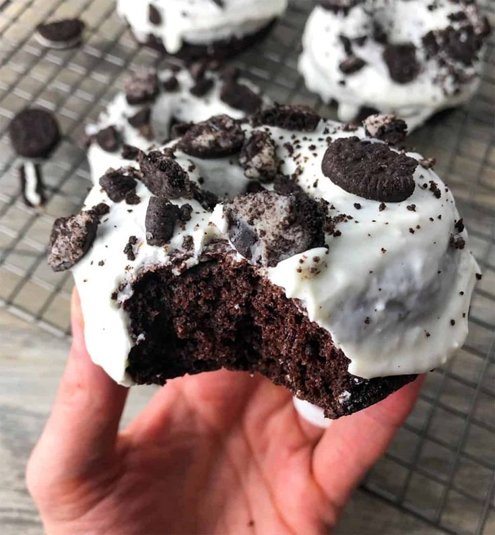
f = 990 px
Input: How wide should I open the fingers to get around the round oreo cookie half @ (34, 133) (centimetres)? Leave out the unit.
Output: 2.6
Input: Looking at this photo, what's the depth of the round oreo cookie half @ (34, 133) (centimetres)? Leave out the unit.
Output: 50.7
